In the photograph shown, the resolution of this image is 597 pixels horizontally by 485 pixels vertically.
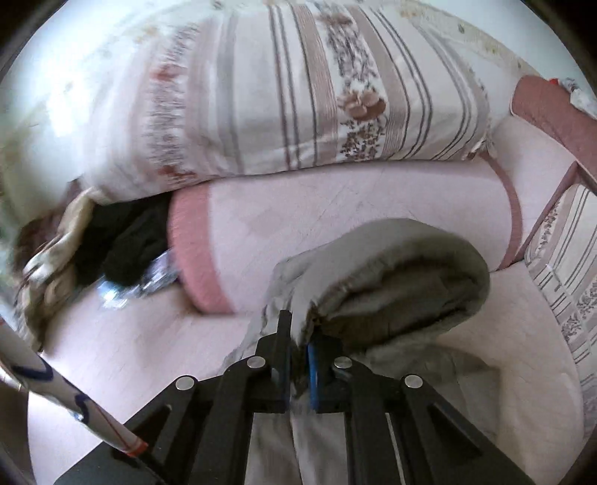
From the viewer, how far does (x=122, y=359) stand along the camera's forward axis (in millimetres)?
316

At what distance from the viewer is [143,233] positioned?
0.418 meters

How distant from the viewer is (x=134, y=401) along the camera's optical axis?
0.874 feet

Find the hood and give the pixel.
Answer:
[384, 272]

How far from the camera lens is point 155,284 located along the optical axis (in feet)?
1.382

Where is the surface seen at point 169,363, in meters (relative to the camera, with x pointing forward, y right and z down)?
(0.330, -0.222, 0.187)

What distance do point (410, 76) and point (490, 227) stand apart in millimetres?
342

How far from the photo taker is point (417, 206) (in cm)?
34.4

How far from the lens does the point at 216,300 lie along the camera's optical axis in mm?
398

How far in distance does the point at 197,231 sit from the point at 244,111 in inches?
8.07

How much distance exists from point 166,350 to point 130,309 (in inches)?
5.24

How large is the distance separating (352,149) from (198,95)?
244 mm

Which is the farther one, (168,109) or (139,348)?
(139,348)

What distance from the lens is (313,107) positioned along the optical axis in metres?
0.257

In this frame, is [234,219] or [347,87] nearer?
[347,87]

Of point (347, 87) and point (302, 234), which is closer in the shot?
point (347, 87)

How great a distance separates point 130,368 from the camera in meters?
0.308

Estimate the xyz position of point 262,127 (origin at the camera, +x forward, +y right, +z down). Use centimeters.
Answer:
(27.4, -4.4, -17.6)
